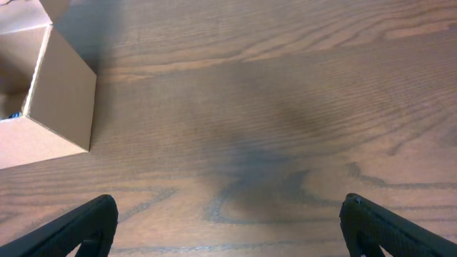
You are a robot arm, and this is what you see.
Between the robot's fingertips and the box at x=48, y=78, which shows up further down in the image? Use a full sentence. In the image, the robot's fingertips appear further down.
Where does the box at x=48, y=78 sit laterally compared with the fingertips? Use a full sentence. Measured left/right from the fingertips, the box at x=48, y=78 sits 19.9 cm to the left.
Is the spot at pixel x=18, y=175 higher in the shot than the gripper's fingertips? Yes.
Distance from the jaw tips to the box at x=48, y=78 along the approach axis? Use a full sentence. Measured along the approach axis, the fingertips are short of the box at x=48, y=78 by 18.1 cm.
